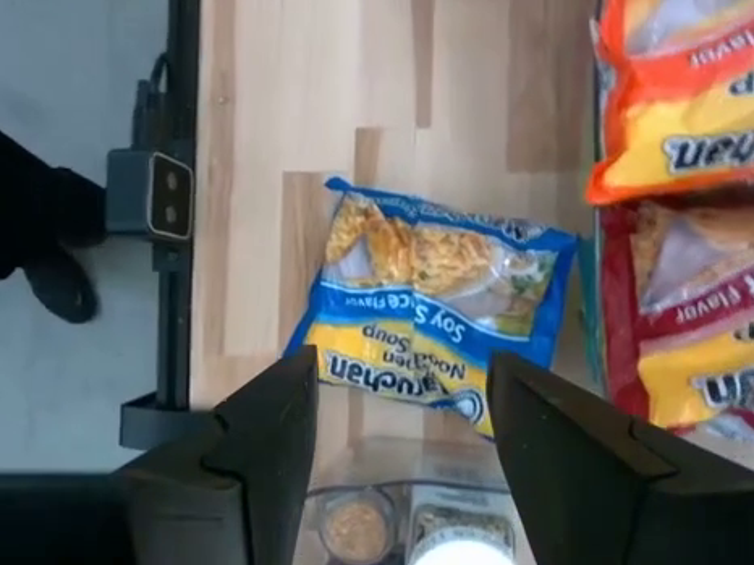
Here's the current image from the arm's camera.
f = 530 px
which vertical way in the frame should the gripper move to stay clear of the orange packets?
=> down
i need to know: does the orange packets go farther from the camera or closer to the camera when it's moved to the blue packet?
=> farther
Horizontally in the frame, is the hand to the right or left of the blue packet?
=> left
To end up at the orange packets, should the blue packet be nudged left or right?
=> right
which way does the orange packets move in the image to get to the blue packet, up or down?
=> down
